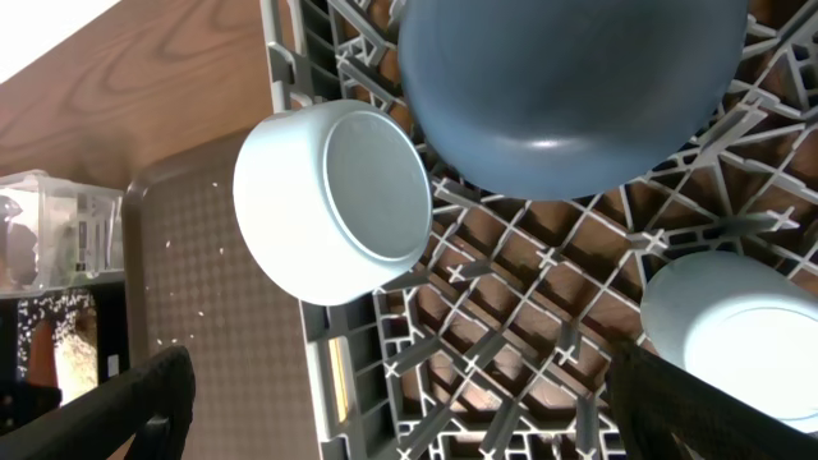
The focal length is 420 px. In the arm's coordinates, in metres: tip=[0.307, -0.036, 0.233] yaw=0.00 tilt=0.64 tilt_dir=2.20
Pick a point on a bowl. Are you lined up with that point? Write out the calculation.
Bowl: pixel (340, 203)
Spot straight below the gripper: (531, 296)
Gap right in the picture: about -0.063 m
Gap up in the picture: about 0.052 m
Picture right, in the arm's axes = (cos(yaw), sin(yaw)) = (cos(0.00), sin(0.00)) = (1.000, 0.000)
Picture up, in the arm's axes = (-sin(yaw), cos(yaw)) = (0.000, 1.000)
Move = gap right * picture right + gap up * picture up = -0.063 * (1.000, 0.000) + 0.052 * (0.000, 1.000) = (-0.063, 0.052) m
New position = tip + move = (0.307, -0.036) + (-0.063, 0.052) = (0.244, 0.016) m
Length of the move = sqrt((-0.063)^2 + 0.052^2) = 0.082 m
Lined up (within 0.02 m)? 0.082 >= 0.02, so no
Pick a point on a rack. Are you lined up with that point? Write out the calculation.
Rack: pixel (513, 318)
Spot straight below the gripper: (531, 296)
Gap right in the picture: about -0.014 m
Gap up in the picture: about -0.017 m
Picture right, in the arm's axes = (cos(yaw), sin(yaw)) = (cos(0.00), sin(0.00)) = (1.000, 0.000)
Picture up, in the arm's axes = (-sin(yaw), cos(yaw)) = (0.000, 1.000)
Move = gap right * picture right + gap up * picture up = -0.014 * (1.000, 0.000) + (-0.017) * (0.000, 1.000) = (-0.014, -0.017) m
New position = tip + move = (0.307, -0.036) + (-0.014, -0.017) = (0.293, -0.053) m
Length of the move = sqrt((-0.014)^2 + (-0.017)^2) = 0.022 m
Lined up (within 0.02 m)? 0.022 >= 0.02, so no
